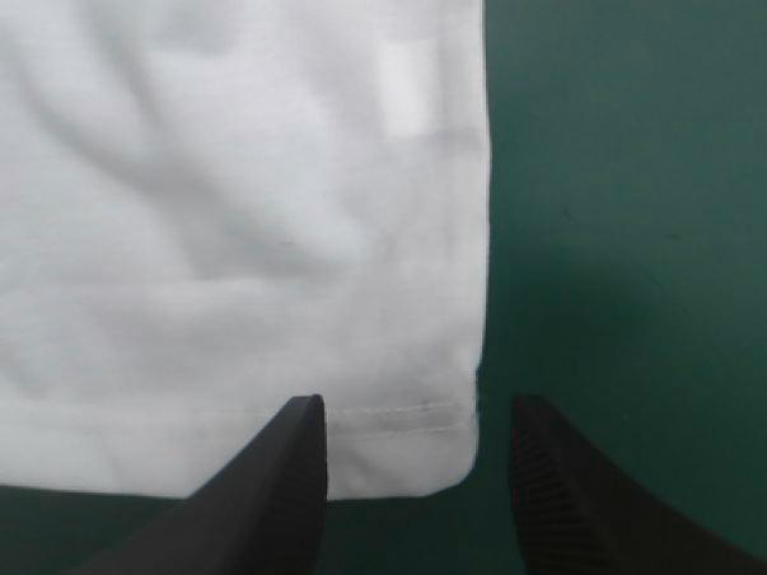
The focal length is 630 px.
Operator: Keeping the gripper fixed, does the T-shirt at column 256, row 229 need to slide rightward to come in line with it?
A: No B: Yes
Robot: B
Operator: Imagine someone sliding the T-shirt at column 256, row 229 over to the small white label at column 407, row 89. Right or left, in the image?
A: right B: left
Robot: A
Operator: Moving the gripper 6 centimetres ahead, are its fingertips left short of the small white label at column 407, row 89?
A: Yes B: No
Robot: B
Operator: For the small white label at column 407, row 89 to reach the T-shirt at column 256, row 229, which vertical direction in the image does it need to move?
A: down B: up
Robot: A
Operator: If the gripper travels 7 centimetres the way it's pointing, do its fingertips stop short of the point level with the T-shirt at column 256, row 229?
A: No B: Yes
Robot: A
